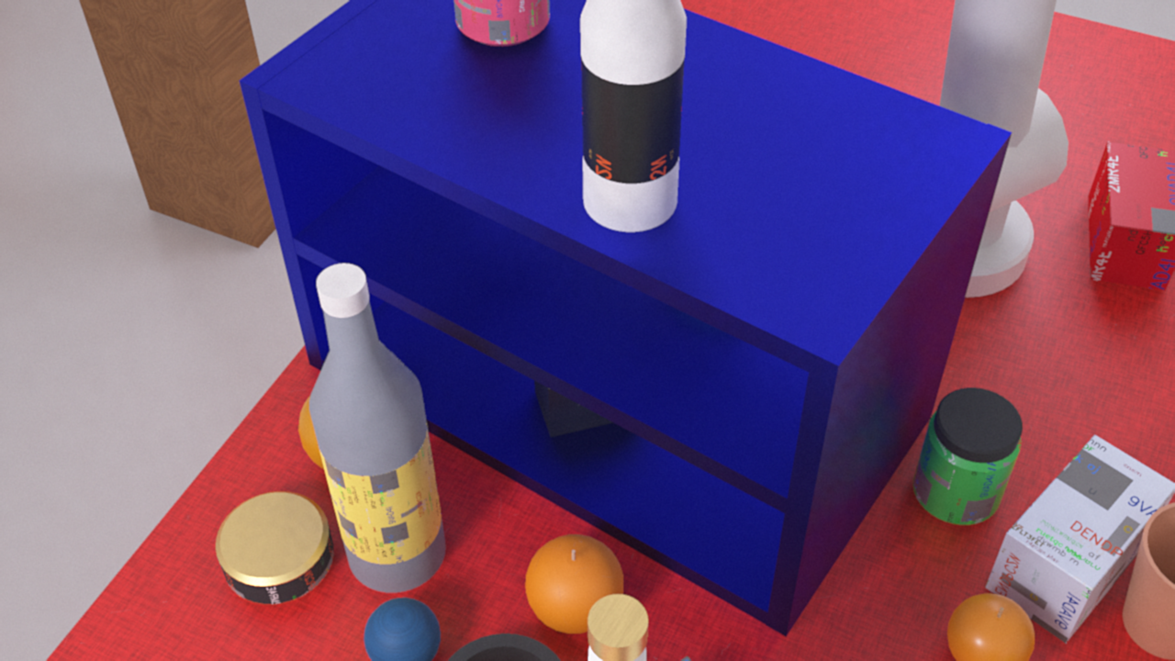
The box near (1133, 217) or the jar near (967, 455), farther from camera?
the box

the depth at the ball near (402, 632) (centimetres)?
about 95.5 centimeters

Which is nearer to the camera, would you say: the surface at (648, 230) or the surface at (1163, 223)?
the surface at (648, 230)

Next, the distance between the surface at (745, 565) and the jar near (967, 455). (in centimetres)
about 18.4 centimeters

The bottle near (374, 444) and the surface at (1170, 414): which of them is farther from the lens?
the surface at (1170, 414)

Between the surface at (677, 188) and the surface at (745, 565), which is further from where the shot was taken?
the surface at (745, 565)

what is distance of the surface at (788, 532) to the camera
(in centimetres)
about 91.7 centimeters

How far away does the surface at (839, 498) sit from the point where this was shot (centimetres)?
about 95.2 centimeters

